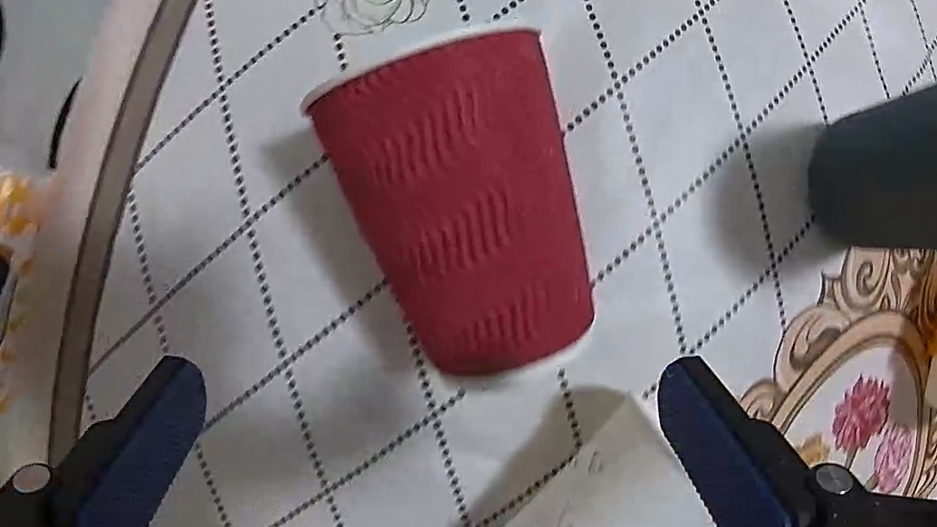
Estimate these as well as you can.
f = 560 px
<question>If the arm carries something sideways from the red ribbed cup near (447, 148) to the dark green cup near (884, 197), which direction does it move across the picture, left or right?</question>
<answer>Right</answer>
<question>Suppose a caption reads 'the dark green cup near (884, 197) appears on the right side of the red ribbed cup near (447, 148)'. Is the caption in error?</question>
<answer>No</answer>
